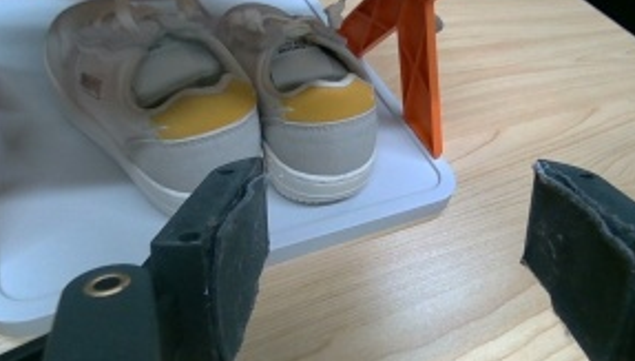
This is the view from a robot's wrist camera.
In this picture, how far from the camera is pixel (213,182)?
about 9.3 centimetres
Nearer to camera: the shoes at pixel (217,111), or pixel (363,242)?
the shoes at pixel (217,111)
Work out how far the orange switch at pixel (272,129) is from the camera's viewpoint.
not in view
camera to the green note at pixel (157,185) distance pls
not in frame
